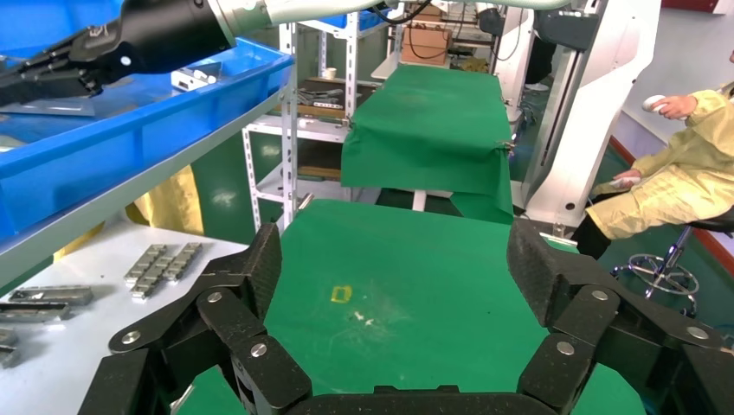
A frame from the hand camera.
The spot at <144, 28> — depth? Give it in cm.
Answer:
32.2
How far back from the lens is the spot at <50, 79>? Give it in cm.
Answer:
32.2
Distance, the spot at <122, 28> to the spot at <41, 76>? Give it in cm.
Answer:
8.2
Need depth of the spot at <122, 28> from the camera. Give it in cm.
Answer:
32.0
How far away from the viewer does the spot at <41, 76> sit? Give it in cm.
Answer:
32.2
